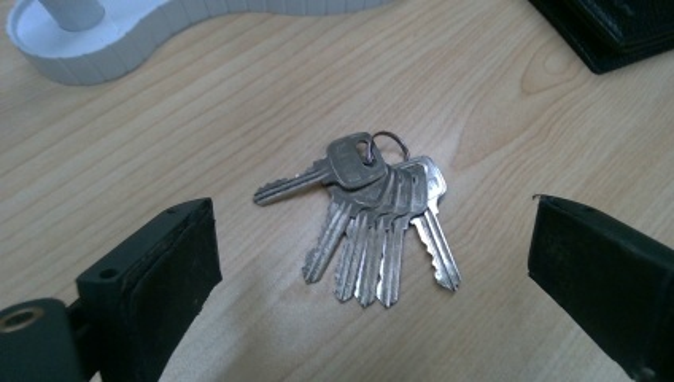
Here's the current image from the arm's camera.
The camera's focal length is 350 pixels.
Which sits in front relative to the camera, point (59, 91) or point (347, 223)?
Of point (347, 223) and point (59, 91), the one nearer the lens is point (347, 223).

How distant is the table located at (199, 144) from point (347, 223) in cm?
Straight-line distance, point (347, 223) to the table located at (199, 144): 7.0 centimetres.

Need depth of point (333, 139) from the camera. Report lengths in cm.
The depth at point (333, 139) is 14.6 centimetres.

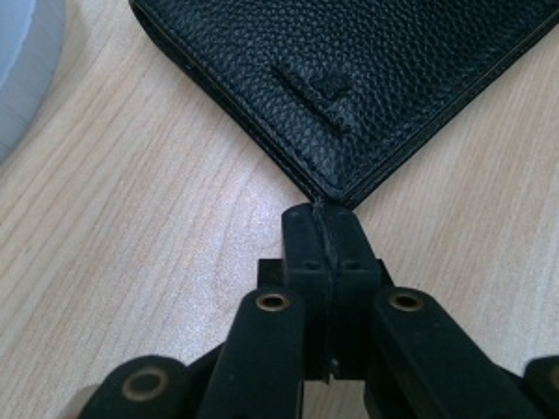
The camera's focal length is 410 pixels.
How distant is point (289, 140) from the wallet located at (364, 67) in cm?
Straight-line distance, the wallet located at (364, 67) to point (289, 140): 3.1 centimetres.

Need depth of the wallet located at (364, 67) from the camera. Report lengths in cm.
The depth at the wallet located at (364, 67) is 11.5 centimetres.

